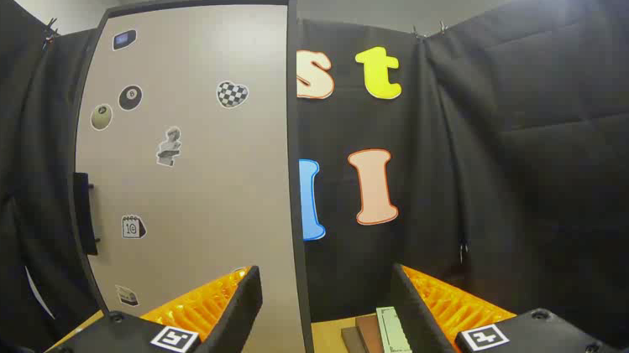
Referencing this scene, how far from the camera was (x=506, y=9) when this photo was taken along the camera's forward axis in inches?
25.81

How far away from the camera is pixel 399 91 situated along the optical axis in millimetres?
1182

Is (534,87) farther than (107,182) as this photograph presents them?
Yes

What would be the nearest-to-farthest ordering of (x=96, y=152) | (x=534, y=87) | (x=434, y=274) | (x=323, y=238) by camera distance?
1. (x=96, y=152)
2. (x=534, y=87)
3. (x=434, y=274)
4. (x=323, y=238)

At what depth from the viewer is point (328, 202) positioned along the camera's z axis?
45.34 inches

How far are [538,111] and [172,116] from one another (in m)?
0.980

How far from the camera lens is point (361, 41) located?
120.9 centimetres

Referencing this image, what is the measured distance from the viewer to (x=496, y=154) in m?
0.759

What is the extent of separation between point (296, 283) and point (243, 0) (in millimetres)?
521

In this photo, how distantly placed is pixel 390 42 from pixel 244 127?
1.204 meters

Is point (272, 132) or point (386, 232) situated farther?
point (386, 232)

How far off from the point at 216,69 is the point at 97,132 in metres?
0.214

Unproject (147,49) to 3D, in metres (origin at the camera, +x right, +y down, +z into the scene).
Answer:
(-0.266, -0.219, 0.314)

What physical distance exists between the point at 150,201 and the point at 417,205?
95.6 cm

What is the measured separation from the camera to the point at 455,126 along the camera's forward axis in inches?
35.84

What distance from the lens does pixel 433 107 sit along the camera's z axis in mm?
1008

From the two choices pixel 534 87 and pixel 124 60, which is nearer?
pixel 124 60

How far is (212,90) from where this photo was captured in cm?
34.2

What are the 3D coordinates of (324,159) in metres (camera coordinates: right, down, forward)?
(0.044, -0.082, 1.160)

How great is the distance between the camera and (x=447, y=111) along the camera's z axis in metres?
0.948

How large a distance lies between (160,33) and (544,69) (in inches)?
41.84

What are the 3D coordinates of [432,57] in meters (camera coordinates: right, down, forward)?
(0.541, -0.611, 1.027)

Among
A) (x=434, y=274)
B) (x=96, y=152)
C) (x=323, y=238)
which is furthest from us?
(x=323, y=238)
